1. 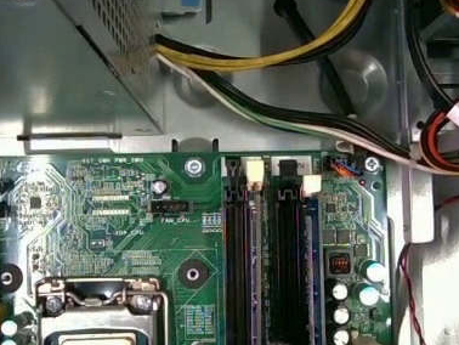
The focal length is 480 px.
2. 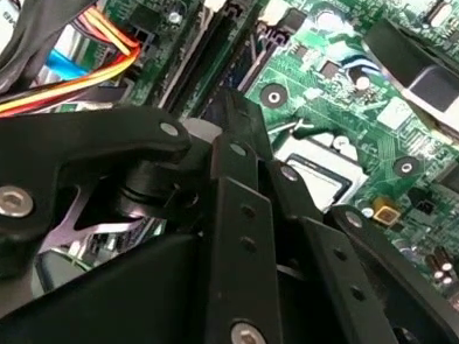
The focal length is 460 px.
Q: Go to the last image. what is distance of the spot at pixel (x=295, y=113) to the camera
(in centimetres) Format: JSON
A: {"value_cm": 20.8}
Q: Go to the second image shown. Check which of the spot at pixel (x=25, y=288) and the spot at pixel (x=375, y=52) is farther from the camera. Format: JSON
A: {"value": "spot at pixel (x=375, y=52)"}
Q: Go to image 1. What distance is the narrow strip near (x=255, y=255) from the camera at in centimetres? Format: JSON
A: {"value_cm": 18.9}
